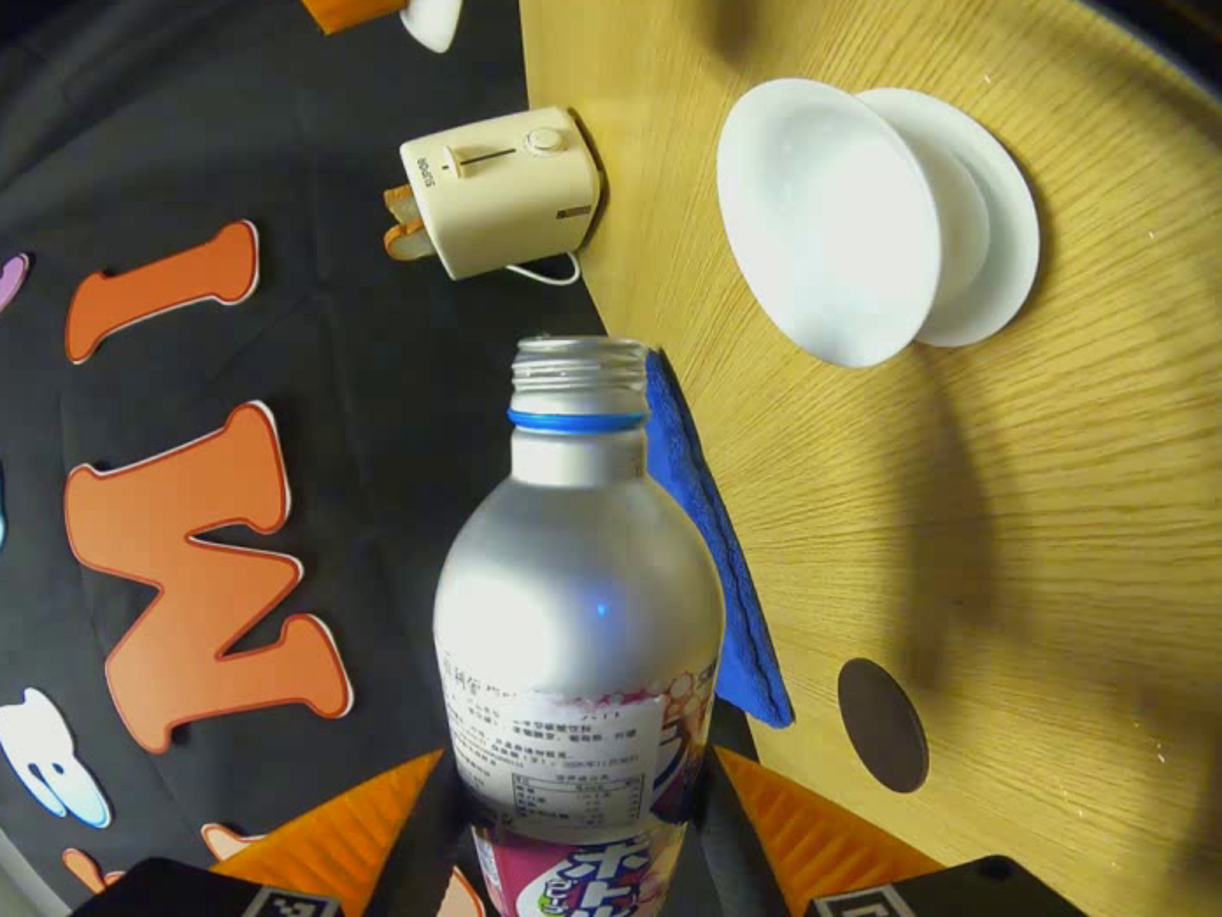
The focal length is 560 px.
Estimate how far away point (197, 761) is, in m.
0.451
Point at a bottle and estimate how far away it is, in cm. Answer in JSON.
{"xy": [581, 600], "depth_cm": 9.0}
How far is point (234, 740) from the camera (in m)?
0.458
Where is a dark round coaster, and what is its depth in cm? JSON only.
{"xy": [877, 740], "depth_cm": 24.5}
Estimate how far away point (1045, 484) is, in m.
0.111
